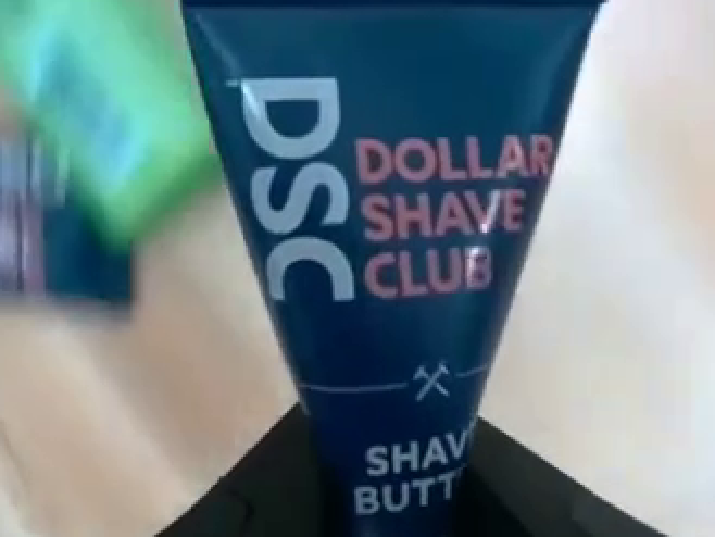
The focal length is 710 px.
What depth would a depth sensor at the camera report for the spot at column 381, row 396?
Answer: approximately 7.0 cm
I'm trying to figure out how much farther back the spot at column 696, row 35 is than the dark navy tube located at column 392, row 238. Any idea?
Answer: approximately 8.4 cm
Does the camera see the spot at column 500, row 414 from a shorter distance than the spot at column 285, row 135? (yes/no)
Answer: no
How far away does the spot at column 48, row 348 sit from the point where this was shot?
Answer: approximately 17.5 cm
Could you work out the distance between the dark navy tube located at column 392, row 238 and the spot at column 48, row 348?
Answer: approximately 13.8 cm
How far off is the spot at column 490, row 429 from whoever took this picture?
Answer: approximately 9.3 cm
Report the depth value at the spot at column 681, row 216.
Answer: approximately 15.4 cm
